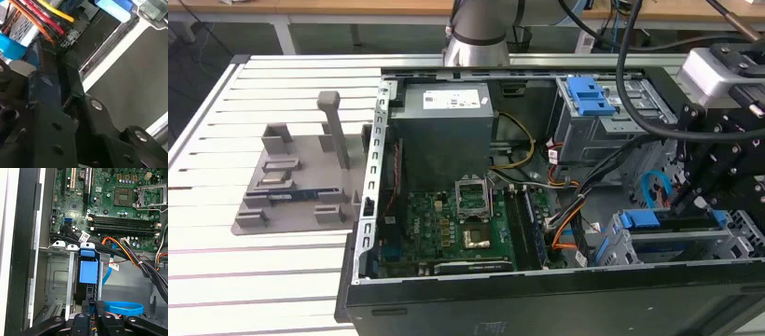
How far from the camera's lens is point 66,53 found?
0.519 ft

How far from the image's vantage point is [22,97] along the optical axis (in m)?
0.116

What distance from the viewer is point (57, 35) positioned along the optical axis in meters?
0.160

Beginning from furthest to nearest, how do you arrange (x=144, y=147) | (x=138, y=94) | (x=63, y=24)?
1. (x=138, y=94)
2. (x=63, y=24)
3. (x=144, y=147)

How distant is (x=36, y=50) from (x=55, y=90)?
35 mm

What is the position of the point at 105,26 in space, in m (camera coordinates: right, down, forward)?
(0.010, -0.028, 0.158)

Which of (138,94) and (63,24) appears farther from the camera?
(138,94)

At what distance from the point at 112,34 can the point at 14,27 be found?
84 mm

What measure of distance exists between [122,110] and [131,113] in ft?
0.062

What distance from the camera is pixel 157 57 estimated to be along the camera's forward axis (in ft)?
0.775

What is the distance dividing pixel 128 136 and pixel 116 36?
0.059 metres

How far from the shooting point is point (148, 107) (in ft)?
0.661

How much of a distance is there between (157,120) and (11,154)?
108 millimetres

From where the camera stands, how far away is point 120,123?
234mm

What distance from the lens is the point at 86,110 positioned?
12.5 cm

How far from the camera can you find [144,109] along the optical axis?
0.205 metres

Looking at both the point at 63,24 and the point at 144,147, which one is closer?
the point at 144,147

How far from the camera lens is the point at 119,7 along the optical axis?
0.144 m

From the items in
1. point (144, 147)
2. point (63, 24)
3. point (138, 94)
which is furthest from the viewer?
point (138, 94)

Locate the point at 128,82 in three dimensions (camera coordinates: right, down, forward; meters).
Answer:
(0.034, -0.001, 0.258)

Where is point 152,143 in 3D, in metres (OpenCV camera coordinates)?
(0.025, 0.022, 0.128)

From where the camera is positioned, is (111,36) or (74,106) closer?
(74,106)

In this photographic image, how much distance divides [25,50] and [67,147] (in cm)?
8.1
